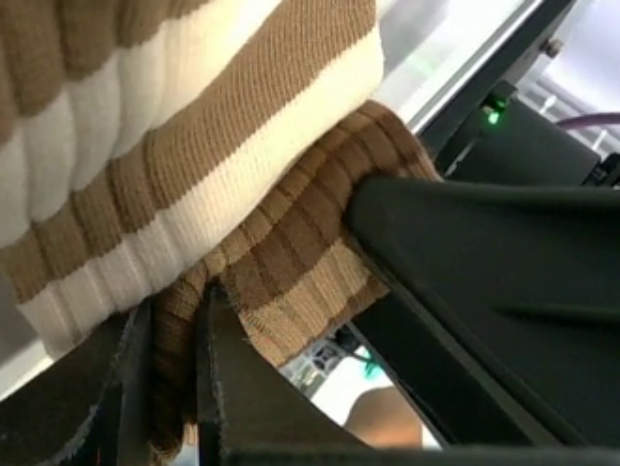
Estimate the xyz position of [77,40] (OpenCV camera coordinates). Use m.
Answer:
(-0.024, -0.020, 0.074)

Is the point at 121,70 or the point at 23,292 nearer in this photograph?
the point at 121,70

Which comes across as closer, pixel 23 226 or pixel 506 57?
pixel 23 226

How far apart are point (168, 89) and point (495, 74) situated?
0.29 m

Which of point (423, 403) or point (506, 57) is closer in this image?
point (423, 403)

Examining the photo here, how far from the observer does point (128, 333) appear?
0.11 m

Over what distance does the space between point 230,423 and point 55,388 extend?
24mm

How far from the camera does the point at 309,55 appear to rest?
0.12 m

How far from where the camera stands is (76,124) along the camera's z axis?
0.281 feet

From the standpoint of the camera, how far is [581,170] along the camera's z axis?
1.159 ft

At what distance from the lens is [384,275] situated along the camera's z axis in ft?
0.50

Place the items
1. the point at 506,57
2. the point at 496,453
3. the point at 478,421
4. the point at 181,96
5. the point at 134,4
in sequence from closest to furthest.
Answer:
the point at 496,453 < the point at 134,4 < the point at 181,96 < the point at 478,421 < the point at 506,57

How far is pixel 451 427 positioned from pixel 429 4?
11.7 cm

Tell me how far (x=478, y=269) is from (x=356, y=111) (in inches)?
1.54

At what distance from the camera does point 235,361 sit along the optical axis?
101 mm

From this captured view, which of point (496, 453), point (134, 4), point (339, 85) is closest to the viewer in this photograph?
point (496, 453)

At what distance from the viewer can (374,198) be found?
0.15 meters

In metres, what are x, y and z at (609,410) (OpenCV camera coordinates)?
(0.052, 0.031, 0.139)

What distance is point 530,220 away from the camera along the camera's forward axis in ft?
0.50

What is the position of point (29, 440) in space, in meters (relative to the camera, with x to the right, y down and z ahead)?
(-0.027, 0.020, 0.069)

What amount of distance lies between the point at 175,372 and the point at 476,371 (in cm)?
5.5

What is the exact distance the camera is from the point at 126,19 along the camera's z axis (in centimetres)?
7.6

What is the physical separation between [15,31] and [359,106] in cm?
8.3
